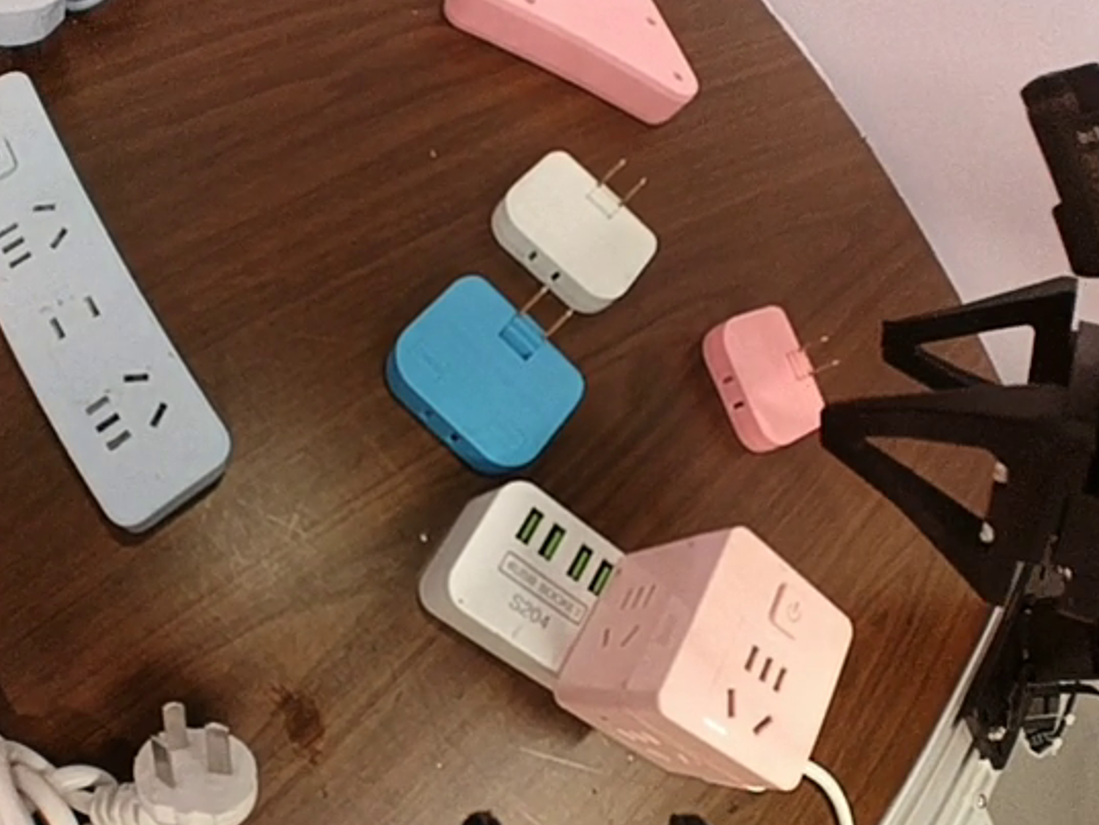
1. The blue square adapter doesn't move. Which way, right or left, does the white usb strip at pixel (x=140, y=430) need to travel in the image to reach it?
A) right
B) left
A) right
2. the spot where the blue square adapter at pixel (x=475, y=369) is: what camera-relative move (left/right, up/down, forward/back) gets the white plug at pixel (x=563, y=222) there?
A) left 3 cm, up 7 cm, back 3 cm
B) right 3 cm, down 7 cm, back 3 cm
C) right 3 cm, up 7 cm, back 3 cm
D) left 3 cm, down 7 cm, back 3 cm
D) left 3 cm, down 7 cm, back 3 cm
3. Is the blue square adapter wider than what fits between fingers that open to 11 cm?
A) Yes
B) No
B) No
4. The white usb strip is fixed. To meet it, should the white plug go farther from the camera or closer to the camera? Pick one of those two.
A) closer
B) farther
A) closer
